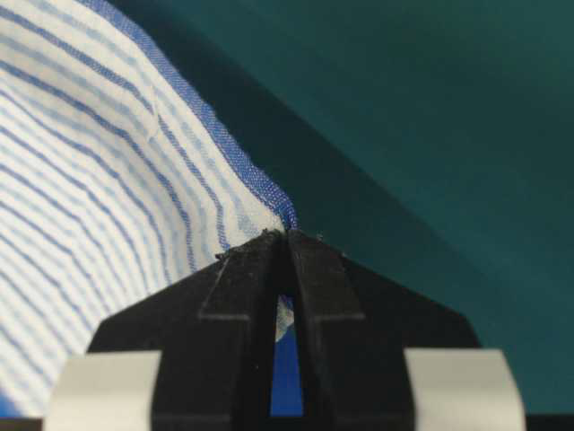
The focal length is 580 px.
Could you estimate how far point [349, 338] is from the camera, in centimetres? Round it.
8 cm
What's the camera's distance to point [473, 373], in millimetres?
77 mm
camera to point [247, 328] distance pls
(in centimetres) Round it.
9 cm
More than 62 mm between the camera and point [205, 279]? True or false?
true
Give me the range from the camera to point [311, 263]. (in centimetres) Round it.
12 cm
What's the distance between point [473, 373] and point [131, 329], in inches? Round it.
2 in
